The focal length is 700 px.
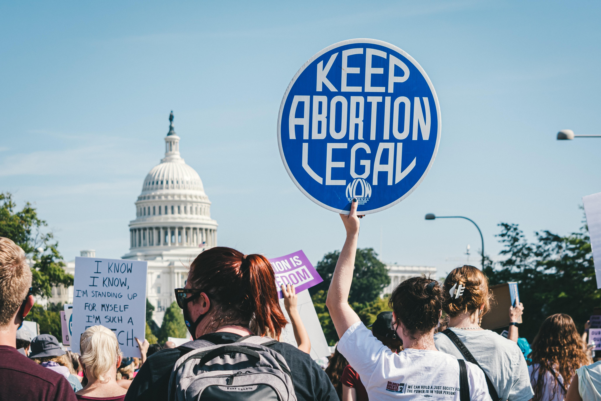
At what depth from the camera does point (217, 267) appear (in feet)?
8.91

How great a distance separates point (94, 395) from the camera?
443 cm

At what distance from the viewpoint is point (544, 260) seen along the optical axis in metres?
27.2

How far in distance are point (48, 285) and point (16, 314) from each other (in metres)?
36.0

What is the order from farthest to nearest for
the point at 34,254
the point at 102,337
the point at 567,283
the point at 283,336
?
the point at 34,254, the point at 567,283, the point at 283,336, the point at 102,337

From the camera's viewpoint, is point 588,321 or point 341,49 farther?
point 588,321

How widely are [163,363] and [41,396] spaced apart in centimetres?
45

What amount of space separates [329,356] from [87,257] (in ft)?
9.50

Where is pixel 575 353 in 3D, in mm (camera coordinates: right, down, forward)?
(2097, 1170, 5344)

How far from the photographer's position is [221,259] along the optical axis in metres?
2.73

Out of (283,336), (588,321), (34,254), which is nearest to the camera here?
(283,336)

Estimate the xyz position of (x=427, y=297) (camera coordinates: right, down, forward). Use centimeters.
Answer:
(55, 43, 306)

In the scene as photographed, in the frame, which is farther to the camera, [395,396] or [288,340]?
[288,340]

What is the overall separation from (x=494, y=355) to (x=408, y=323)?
2.19ft

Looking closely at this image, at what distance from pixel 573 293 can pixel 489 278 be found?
3.35 meters

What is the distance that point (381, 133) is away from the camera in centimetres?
313

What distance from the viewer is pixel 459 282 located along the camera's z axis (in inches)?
146

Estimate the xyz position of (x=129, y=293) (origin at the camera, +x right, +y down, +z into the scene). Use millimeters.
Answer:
(-1801, 980, 7375)

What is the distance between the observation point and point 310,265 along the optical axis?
21.1 feet

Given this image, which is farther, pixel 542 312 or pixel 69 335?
pixel 542 312

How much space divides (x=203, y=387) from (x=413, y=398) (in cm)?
110

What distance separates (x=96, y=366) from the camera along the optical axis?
450cm

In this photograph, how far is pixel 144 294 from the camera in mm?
7355
